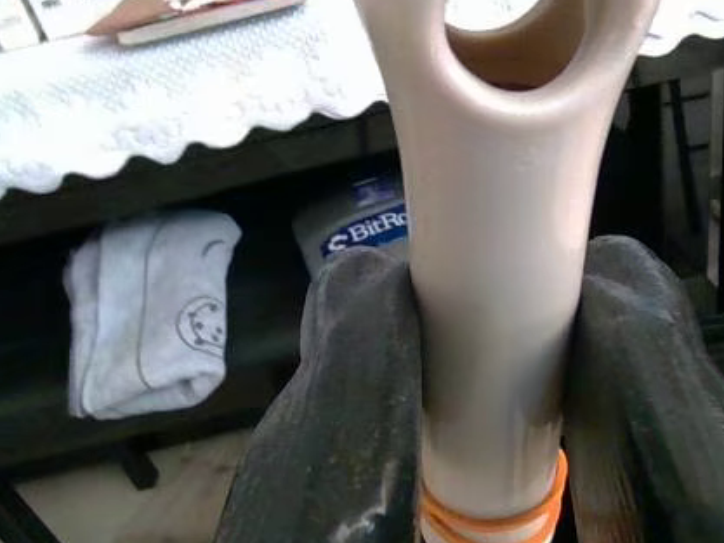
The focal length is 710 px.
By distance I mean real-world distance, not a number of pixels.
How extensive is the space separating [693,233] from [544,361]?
1012mm

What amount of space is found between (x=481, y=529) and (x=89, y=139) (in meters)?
0.601

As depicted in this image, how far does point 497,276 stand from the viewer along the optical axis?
7.5 centimetres

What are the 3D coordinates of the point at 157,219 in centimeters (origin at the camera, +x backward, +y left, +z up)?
(-74.3, 20.7, 5.4)

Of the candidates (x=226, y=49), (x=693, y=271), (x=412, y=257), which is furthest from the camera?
(x=693, y=271)

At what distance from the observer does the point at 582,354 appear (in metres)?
0.080

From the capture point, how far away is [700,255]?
3.231 feet

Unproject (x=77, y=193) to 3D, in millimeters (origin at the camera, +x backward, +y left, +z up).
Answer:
(-662, 254, 71)

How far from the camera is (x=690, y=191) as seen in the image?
943mm

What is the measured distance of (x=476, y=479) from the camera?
3.90 inches

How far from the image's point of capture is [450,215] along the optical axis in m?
0.072

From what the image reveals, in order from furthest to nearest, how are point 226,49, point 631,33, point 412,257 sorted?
point 226,49 > point 412,257 > point 631,33

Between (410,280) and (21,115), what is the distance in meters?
0.623

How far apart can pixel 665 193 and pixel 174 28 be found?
699 mm

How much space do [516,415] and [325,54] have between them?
1.809 feet

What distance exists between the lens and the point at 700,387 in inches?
2.48

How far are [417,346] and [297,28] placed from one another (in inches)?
21.98

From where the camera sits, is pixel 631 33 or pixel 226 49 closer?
pixel 631 33

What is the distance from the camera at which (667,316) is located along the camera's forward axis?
0.074 m

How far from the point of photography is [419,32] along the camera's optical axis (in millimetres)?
61

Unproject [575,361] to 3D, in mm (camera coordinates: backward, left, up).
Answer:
(-83, -26, -11)

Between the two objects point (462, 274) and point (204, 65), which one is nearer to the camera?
point (462, 274)
